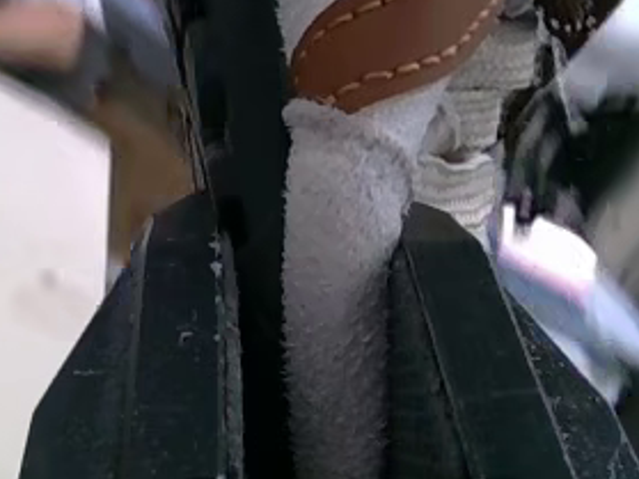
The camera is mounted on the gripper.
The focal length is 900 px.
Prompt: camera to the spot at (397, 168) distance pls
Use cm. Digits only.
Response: 7.9

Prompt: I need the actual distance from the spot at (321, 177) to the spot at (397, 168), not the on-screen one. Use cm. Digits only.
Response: 0.7

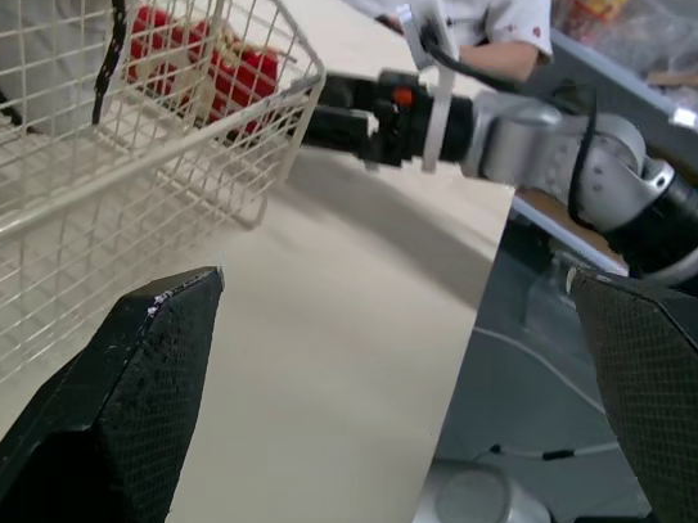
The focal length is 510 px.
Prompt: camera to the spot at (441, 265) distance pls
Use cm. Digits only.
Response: 36.9

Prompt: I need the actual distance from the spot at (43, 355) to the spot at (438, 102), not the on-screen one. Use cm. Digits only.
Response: 26.0

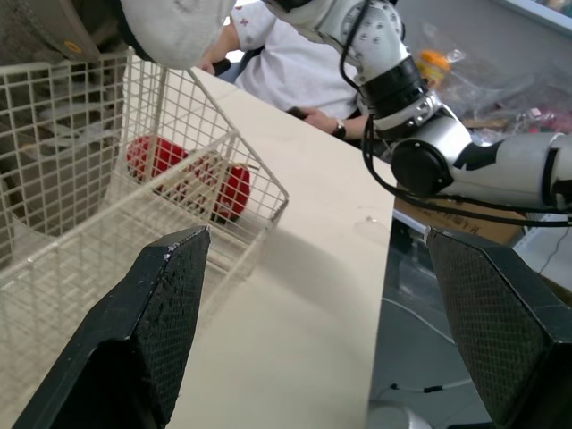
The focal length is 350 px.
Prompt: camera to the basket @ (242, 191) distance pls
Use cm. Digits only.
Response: 41.1

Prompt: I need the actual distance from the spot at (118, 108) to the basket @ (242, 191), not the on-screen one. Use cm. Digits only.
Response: 17.1

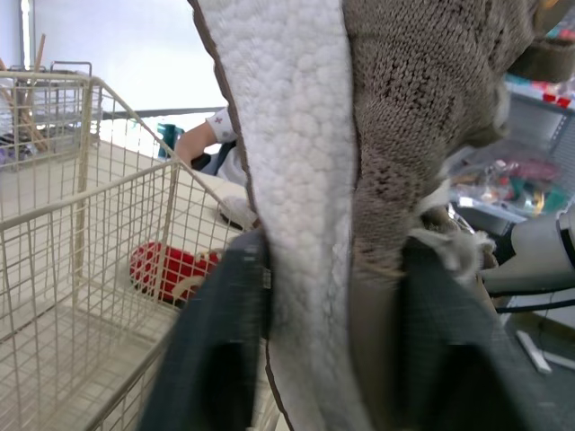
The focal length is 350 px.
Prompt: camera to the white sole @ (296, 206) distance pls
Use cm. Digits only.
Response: 7.5

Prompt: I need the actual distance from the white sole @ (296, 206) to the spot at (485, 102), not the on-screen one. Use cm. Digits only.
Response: 4.4

